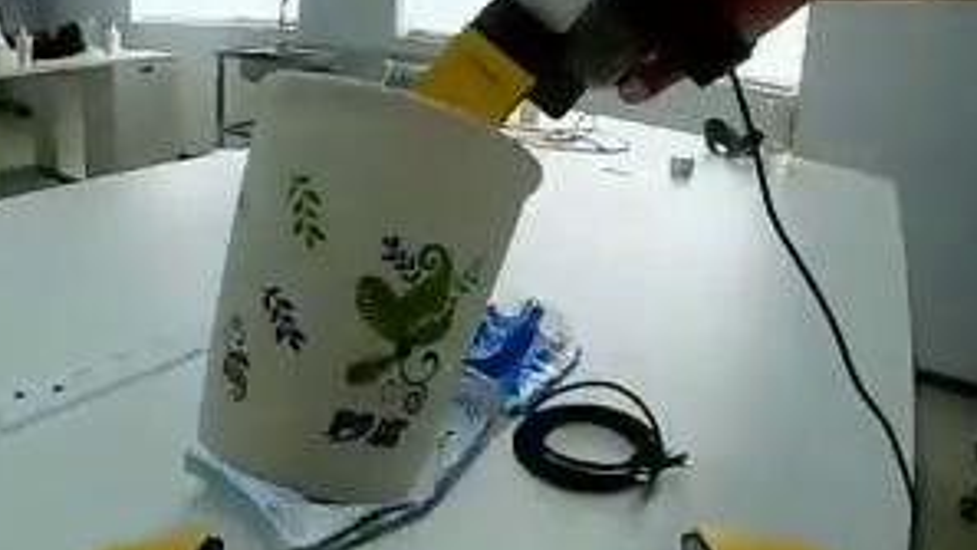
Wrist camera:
- What length does the paper cup have? Use inches. Use a full sentence.
- The true length of the paper cup, not its pixel size, is 3 in.
- Hey, which is nearer the camera, the white power strip or the paper cup? Use a full sentence.
- In this photo, of the white power strip and the paper cup, the one closer to the camera is the paper cup.
- how wide the paper cup is? Use inches. Use a full sentence.
- Side to side, the width of the paper cup is about 2 in.
